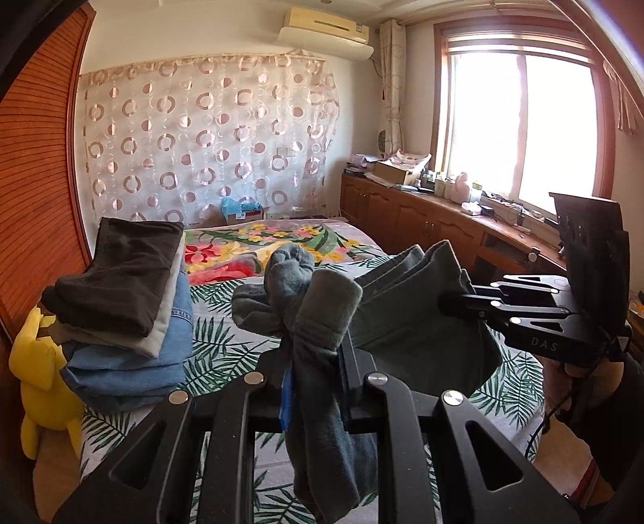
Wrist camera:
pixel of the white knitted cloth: Can't see any white knitted cloth
